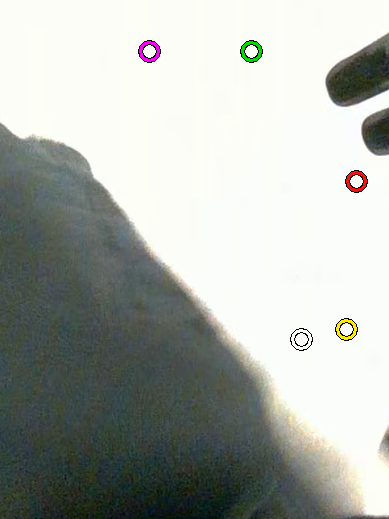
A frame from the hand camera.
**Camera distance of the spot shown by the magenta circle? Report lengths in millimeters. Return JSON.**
{"result_mm": 666}

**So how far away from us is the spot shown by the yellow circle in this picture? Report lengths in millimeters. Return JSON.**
{"result_mm": 687}

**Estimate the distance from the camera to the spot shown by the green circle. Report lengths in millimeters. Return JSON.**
{"result_mm": 683}

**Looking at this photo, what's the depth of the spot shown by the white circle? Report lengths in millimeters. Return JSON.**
{"result_mm": 685}

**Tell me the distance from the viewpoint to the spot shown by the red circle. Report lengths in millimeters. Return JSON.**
{"result_mm": 711}

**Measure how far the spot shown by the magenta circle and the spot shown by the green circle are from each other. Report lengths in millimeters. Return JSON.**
{"result_mm": 132}

